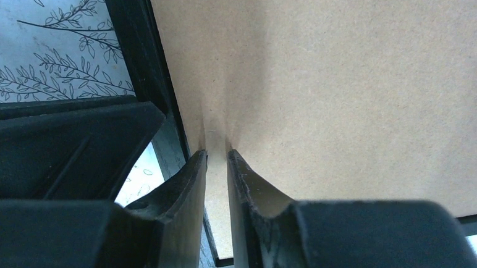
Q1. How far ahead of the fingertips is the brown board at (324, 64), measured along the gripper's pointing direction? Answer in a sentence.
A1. The forward offset of the brown board at (324, 64) from the gripper's fingertips along the tool axis is 2.4 centimeters.

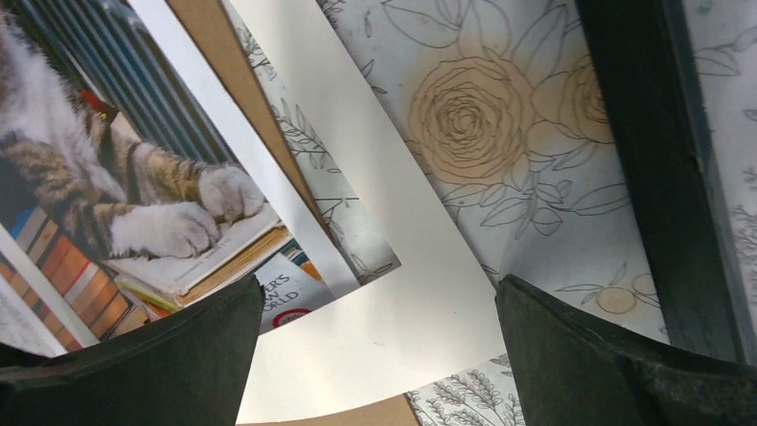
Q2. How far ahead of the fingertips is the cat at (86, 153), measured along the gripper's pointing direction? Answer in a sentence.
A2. The forward offset of the cat at (86, 153) from the gripper's fingertips along the tool axis is 8.4 centimeters.

